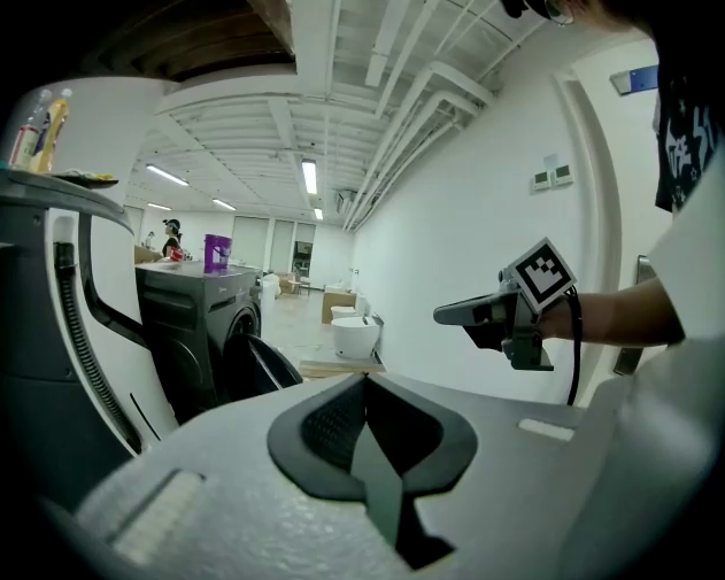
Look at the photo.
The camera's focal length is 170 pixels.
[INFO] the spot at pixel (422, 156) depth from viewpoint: 6ft.
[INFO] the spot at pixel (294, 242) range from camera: 16ft.
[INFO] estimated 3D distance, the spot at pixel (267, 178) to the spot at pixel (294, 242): 7ft.
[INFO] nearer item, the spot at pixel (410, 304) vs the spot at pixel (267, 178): The spot at pixel (410, 304).
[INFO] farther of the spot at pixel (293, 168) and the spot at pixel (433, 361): The spot at pixel (293, 168).
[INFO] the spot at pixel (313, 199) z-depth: 14ft.
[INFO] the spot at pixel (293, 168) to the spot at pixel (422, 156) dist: 7ft.
